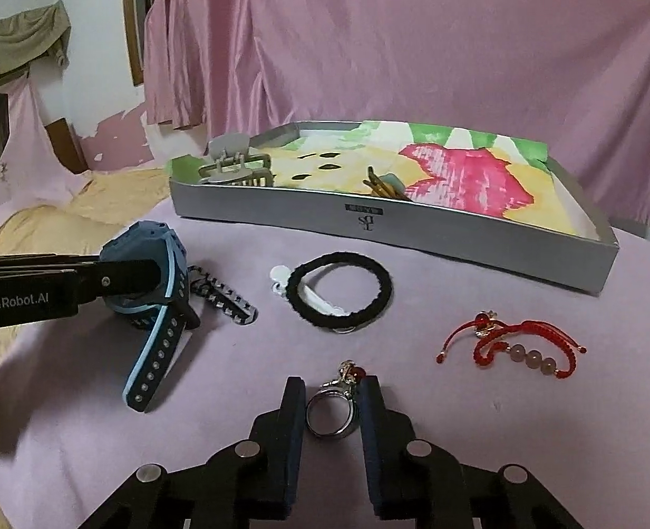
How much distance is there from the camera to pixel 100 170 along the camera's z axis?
1859mm

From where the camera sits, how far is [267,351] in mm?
145

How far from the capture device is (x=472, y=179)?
30.5 centimetres

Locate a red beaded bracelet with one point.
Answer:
[515, 347]

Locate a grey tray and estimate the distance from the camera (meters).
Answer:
[430, 228], 0.182 meters

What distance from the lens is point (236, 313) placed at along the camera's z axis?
6.49 inches

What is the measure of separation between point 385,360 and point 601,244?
144 mm

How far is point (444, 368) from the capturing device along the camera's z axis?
13.0cm

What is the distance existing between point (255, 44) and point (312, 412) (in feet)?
3.56

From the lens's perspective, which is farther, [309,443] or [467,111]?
[467,111]

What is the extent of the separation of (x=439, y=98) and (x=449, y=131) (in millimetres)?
598

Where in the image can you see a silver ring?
[331,416]

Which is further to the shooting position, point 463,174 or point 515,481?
point 463,174

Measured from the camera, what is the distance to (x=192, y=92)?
121.5cm

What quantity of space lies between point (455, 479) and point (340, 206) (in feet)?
0.54

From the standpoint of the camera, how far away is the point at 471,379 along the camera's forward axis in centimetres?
12.4

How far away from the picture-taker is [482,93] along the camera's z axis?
772mm

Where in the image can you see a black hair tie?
(338,289)

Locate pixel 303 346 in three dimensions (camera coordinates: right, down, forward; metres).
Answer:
(-0.010, 0.038, 0.147)

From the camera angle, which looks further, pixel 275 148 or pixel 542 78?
pixel 542 78

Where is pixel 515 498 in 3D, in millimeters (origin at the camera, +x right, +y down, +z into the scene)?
(41, 48, 46)
